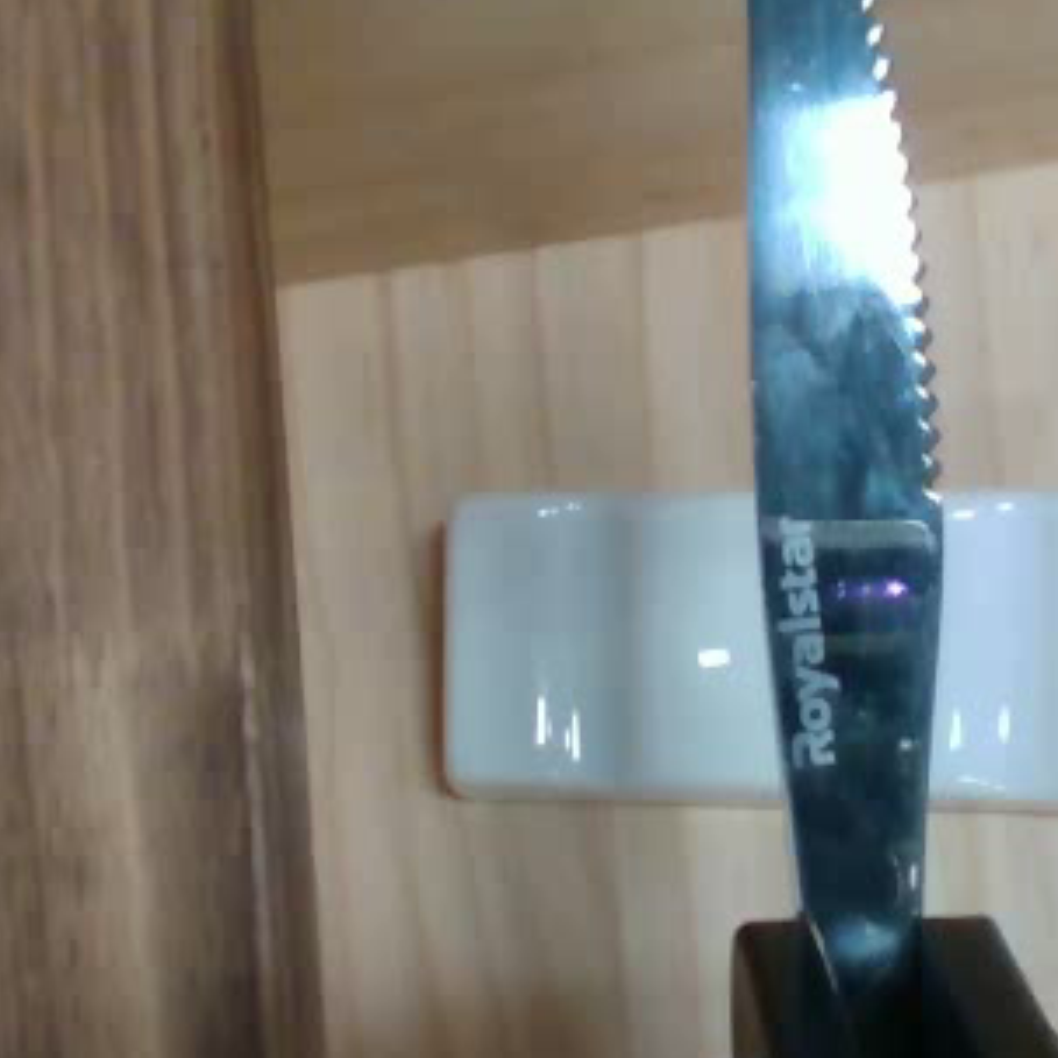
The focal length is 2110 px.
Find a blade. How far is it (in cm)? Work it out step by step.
Pixel: (839, 487)
Edge pixels: (755, 491), (933, 482)
Span in pixels = sqrt((933 - 755)^2 + (491 - 482)^2) = 178 px
True span: about 1.5 cm
Depth = focal length * true span / span in pixels = 2110 * 1.5 / 178 = 17.8 cm
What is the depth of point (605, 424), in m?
0.319
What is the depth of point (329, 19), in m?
0.258
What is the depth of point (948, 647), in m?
0.289
